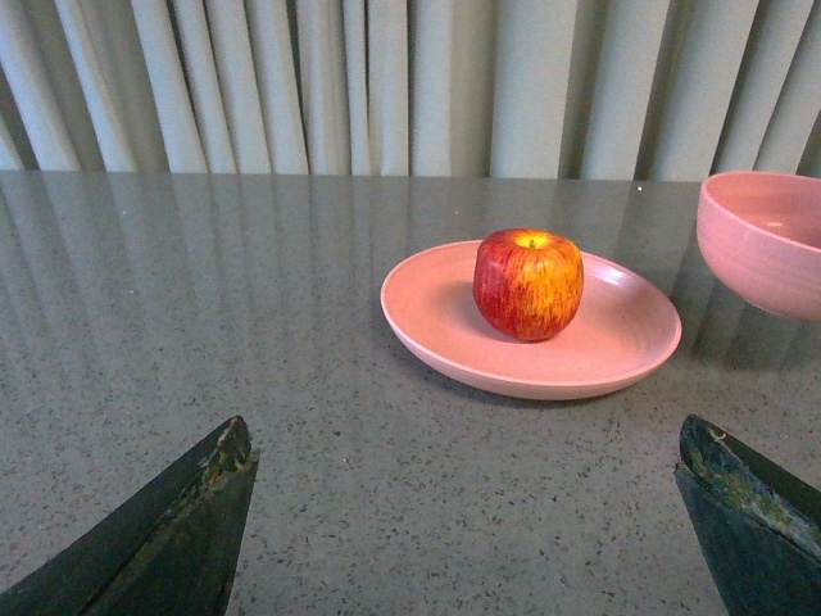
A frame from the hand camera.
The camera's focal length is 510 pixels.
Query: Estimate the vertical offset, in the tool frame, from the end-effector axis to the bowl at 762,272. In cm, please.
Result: down: 4.8 cm
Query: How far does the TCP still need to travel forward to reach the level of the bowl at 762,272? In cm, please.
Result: 17.2 cm
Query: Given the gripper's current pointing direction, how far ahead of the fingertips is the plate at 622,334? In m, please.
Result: 0.209 m
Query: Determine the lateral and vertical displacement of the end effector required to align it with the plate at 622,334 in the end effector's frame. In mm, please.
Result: right: 132 mm, down: 111 mm
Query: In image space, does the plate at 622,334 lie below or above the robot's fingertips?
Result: above
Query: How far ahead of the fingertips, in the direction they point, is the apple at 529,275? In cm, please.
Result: 18.6 cm
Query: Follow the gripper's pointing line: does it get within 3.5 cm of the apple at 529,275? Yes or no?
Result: no
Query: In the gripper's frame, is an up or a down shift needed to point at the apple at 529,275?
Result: down
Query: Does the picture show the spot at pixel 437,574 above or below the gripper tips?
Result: below
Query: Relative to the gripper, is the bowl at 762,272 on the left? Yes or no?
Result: no
